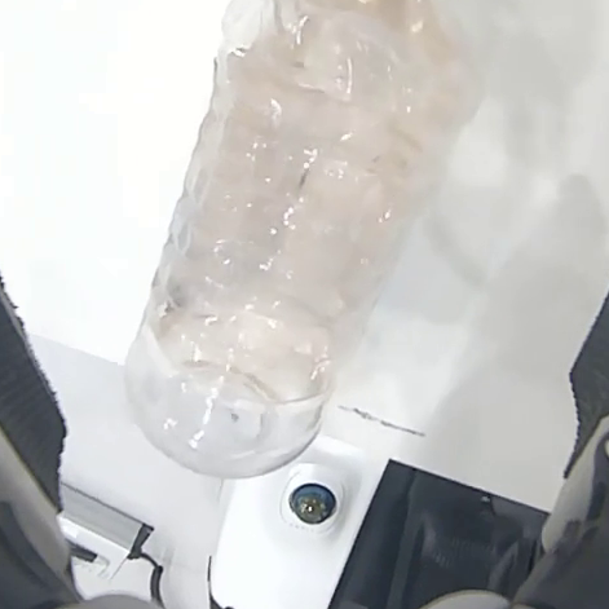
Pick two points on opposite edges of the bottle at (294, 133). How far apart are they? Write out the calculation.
Real size: about 6.3 cm
Opposite edges: (213, 94), (426, 197)
Size in pixels = sqrt((426 - 213)^2 + (197 - 94)^2) = 237 px
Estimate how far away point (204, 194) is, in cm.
16.1
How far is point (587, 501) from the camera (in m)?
0.081
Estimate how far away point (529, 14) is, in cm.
17.5
